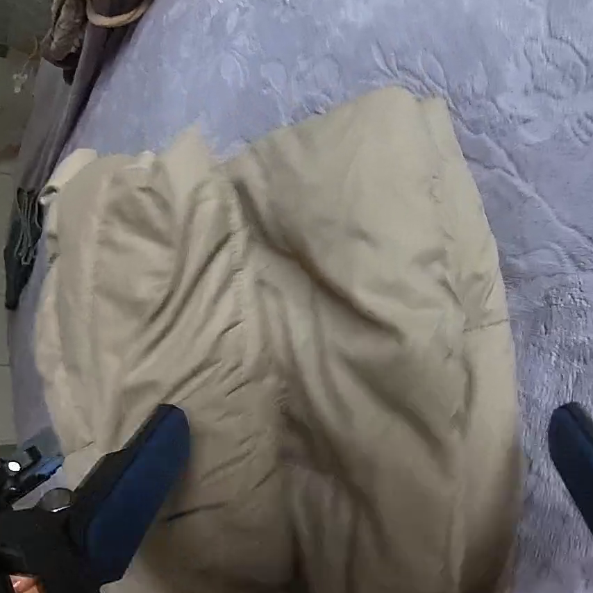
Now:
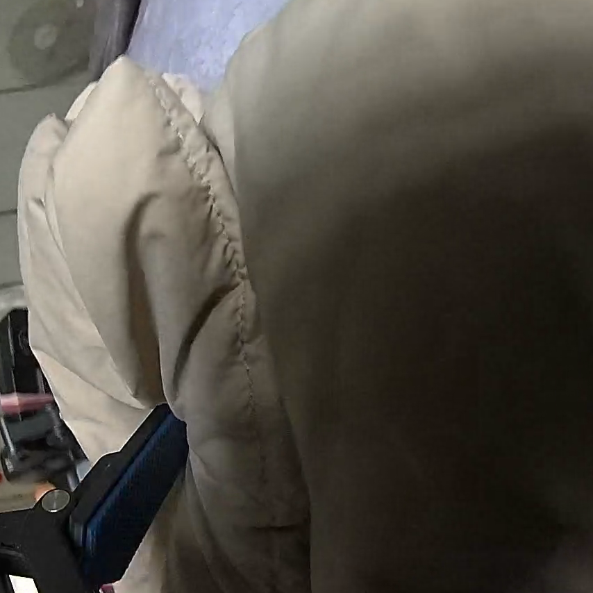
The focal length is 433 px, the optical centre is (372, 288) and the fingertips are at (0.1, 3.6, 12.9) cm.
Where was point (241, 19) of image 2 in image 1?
[205, 120]
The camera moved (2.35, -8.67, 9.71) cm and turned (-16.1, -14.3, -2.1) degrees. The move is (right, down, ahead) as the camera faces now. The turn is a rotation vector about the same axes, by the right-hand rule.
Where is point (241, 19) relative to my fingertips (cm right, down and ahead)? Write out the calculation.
Same point in image 1: (205, 120)
Lens distortion: large, but it has little effect on this depth
With the camera's turn undone = (205, 120) rotated by (16.1, 14.3, 2.1) degrees = (313, -29)
Shift in x = 313 - 241 = 72 px
Pixels from centre = 313 - 372 = -59 px
Depth = (focal length * move right - pixels from centre * move ahead) / shift = (433 * 2.35 - (-59) * 9.71) / 72 = (1017.55 - (-572.89)) / 72 = 1590.44 / 72 = 22.1 cm
Right of the camera ≈ -8.1 cm
Down from the camera ≈ -16.7 cm
Offset = (right, down, depth) - fingertips = (-8.1, -16.7, 22.1) - (0.1, 3.6, 12.9) = (-8.2, -20.3, 9.2) cm
Would the fingertips close on that exact spot? no
